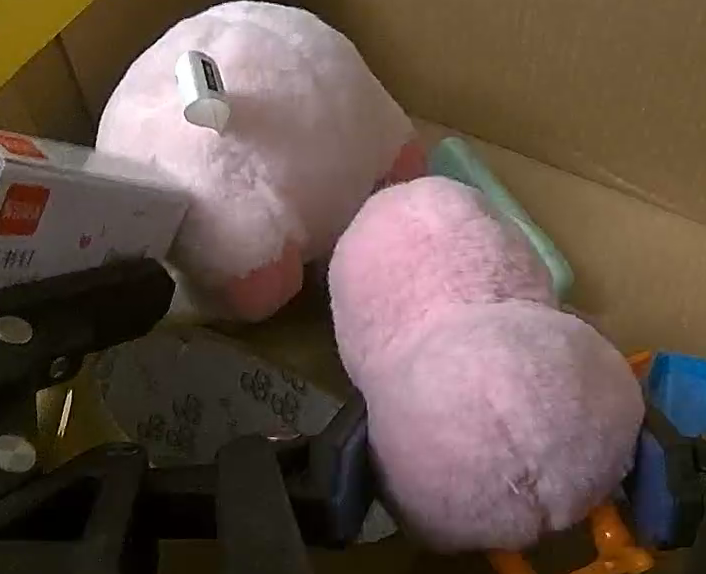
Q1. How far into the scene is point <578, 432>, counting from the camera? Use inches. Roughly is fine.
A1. Around 4 inches.

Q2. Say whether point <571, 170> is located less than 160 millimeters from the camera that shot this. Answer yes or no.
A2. No.

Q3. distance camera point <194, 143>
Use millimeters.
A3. Around 161 millimeters.

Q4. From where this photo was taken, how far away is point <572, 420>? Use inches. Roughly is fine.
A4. Around 4 inches.

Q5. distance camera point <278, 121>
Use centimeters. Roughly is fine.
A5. Around 17 centimeters.

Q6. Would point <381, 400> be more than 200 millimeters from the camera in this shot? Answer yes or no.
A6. No.

